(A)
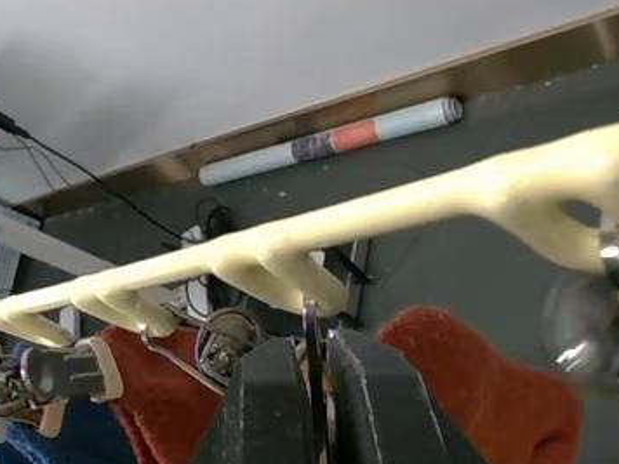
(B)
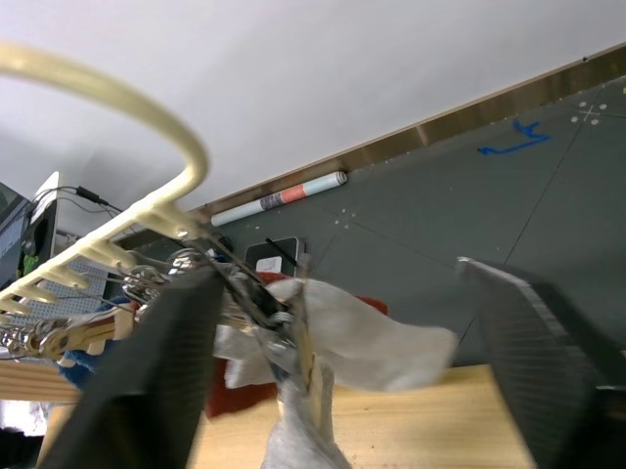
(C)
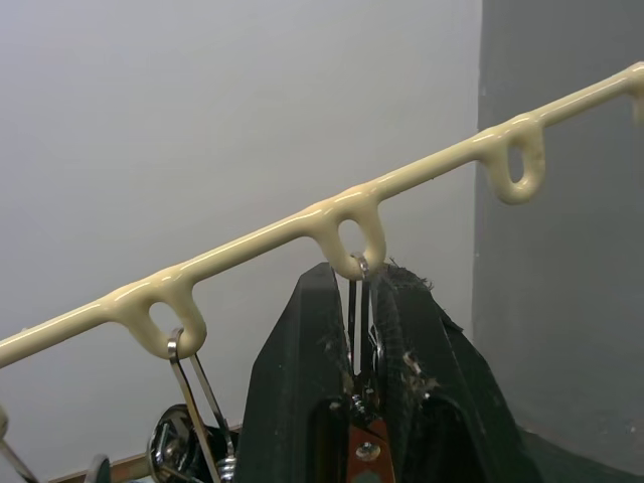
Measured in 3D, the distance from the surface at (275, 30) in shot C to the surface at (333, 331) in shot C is 0.72 m.
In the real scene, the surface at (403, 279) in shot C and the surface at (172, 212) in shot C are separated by 0.71 m, point to point.
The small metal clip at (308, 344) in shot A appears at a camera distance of 0.10 m.
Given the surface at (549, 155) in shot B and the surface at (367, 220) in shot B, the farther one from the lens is the surface at (367, 220) in shot B.
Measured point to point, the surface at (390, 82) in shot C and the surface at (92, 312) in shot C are 0.76 m apart.
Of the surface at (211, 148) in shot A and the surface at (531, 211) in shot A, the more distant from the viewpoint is the surface at (211, 148) in shot A.
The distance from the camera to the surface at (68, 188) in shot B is 1.03 m.
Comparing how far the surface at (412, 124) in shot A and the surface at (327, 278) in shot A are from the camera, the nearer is the surface at (327, 278) in shot A.
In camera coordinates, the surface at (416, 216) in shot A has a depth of 0.10 m.
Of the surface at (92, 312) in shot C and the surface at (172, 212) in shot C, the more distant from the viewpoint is the surface at (172, 212) in shot C.
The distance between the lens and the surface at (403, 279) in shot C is 0.08 m.
